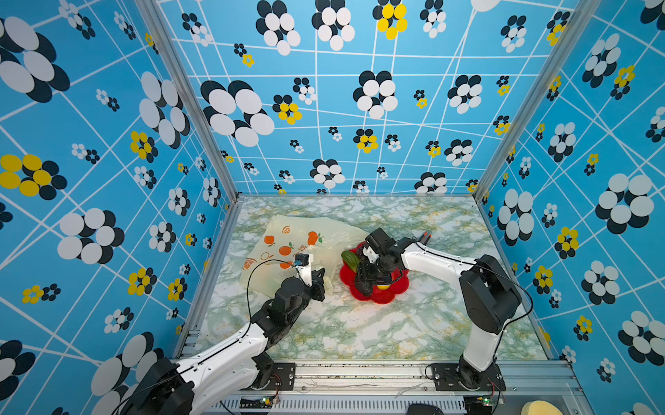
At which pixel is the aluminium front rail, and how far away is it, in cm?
(296, 381), 75.2 cm
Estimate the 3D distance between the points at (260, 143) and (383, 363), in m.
0.932
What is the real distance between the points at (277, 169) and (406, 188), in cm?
62.5
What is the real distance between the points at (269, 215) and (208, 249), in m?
0.285
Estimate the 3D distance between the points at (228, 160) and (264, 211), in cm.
27.1
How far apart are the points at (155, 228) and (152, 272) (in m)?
0.130
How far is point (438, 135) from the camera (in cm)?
102.9
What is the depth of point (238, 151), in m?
1.087
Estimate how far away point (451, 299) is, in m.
0.905
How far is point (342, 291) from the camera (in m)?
0.927
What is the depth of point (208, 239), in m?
1.063
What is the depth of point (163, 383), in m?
0.452
